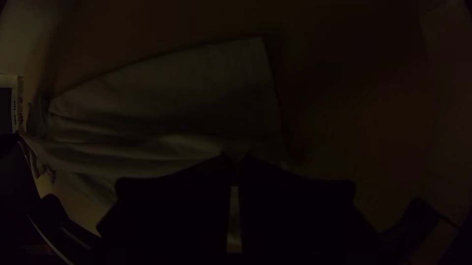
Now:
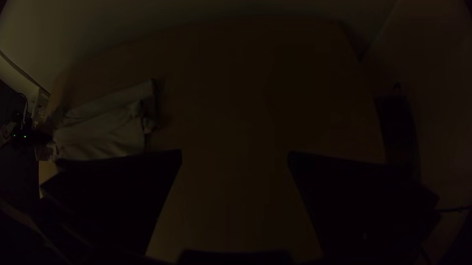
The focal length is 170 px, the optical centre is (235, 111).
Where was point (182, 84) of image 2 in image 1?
[157, 78]
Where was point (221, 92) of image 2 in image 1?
[241, 101]
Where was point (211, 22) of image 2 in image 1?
out of view
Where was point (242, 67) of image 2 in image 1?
[284, 43]
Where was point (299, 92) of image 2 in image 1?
[374, 110]
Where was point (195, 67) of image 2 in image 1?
[182, 39]
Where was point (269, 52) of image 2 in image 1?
[332, 16]
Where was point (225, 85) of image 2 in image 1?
[249, 83]
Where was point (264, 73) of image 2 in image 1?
[326, 64]
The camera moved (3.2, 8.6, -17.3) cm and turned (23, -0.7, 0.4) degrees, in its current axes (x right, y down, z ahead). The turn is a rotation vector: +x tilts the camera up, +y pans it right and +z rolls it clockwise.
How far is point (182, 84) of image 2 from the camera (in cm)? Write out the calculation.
Same point in image 1: (157, 78)
Lens distortion: too large to triangulate
Estimated depth ~ 32.9 cm
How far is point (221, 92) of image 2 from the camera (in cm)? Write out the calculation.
Same point in image 1: (241, 101)
Lens distortion: small
With the camera's turn undone = (241, 101) rotated by (-23, 0.7, -0.4) degrees = (244, 172)
Disparity in y = 172 - 92 = 80 px
Pixels from centre = 172 - 111 = 61 px
Depth = (focal length * move down - pixels from centre * move ahead) / disparity = (170 * 8.6 - 61 * (-17.3)) / 80 = (1462 - (-1055.3)) / 80 = 2517.3 / 80 = 31.5 cm
